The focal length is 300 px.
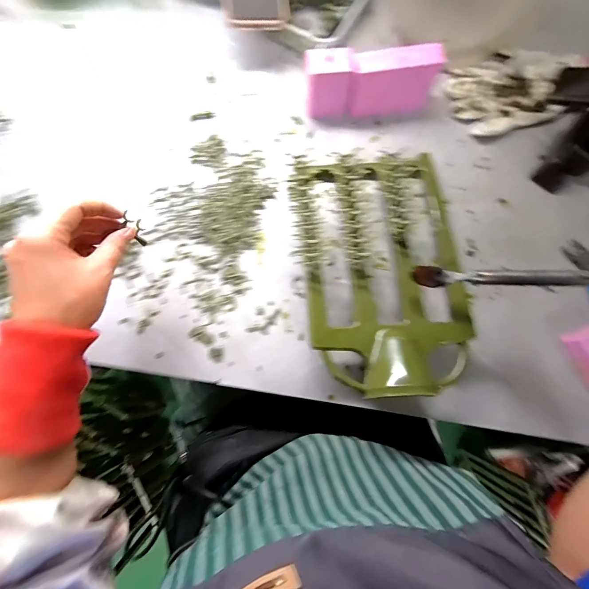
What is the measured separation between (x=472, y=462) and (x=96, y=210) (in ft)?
3.682

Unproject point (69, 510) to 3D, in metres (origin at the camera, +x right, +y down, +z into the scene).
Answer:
(-0.171, 0.164, 0.231)

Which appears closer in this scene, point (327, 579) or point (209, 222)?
point (327, 579)

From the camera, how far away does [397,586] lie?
0.594 feet

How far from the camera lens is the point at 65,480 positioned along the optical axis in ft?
0.811

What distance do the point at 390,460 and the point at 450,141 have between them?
0.419m

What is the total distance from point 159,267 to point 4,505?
257mm

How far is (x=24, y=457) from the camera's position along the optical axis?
0.225 m

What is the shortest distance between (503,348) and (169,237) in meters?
0.437

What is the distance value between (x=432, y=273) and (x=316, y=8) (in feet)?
1.511

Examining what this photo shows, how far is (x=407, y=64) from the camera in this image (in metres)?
0.369

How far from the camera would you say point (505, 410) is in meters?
0.349

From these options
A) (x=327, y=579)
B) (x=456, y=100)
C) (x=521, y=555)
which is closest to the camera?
(x=327, y=579)

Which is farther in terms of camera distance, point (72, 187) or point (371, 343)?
point (72, 187)

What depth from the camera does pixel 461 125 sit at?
42.9cm

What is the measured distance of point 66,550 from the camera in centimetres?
22.4

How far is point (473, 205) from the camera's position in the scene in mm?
407

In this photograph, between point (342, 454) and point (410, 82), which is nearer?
point (342, 454)

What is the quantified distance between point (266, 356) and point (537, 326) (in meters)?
0.321

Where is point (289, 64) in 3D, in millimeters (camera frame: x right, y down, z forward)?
(-7, -346, 458)

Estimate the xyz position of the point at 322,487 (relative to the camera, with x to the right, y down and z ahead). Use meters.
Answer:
(0.027, 0.190, 0.300)

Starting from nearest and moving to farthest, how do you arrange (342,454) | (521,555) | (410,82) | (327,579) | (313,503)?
1. (327,579)
2. (521,555)
3. (313,503)
4. (342,454)
5. (410,82)

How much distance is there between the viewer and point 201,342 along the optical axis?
0.369m
